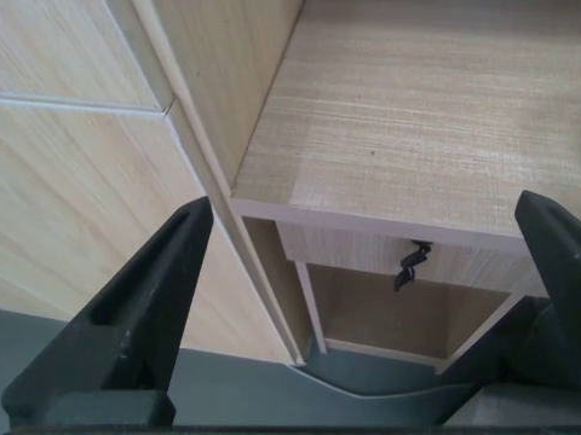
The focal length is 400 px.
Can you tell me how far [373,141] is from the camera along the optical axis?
326 mm

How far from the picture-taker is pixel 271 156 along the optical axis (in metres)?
0.329

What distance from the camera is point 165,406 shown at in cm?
6.7

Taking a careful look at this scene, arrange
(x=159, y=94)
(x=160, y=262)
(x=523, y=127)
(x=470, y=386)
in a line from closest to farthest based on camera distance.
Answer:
(x=160, y=262)
(x=159, y=94)
(x=523, y=127)
(x=470, y=386)

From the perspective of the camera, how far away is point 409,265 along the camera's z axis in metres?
0.324

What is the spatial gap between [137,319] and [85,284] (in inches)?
20.71

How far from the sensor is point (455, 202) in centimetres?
28.9

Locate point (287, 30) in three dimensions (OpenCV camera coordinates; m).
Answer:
(-0.003, -0.187, 0.396)

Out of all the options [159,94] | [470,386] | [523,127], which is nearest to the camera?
[159,94]

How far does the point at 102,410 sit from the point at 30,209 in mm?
374

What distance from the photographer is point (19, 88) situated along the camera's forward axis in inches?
9.39

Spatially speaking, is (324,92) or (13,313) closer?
(324,92)

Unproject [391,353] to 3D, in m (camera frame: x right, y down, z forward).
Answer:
(0.201, 0.272, 0.766)

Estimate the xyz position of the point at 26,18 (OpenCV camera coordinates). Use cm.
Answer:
(-12.4, -9.4, 19.6)

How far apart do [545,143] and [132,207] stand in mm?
346

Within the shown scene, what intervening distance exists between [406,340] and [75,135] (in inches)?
25.93

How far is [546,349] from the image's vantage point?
2.595 feet

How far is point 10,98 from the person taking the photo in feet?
0.813

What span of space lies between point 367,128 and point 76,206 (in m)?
0.258

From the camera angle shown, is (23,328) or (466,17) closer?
(466,17)

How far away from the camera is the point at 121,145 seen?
0.868 feet

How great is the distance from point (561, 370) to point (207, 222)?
3.046 feet
